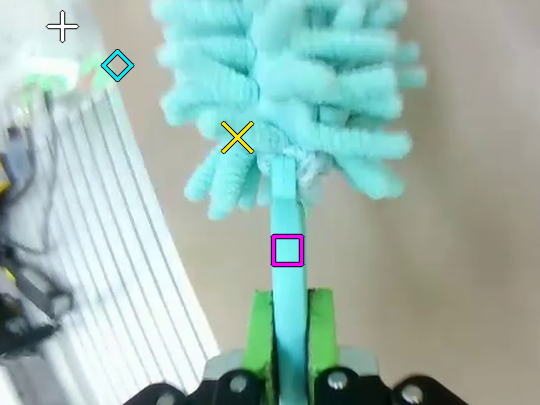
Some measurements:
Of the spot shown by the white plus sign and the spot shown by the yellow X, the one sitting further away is the spot shown by the white plus sign.
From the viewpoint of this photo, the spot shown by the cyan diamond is 39cm away.
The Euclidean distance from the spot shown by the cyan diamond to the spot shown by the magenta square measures 34cm.
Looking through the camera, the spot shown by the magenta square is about 12cm away.
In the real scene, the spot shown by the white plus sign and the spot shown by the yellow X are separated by 56cm, point to point.
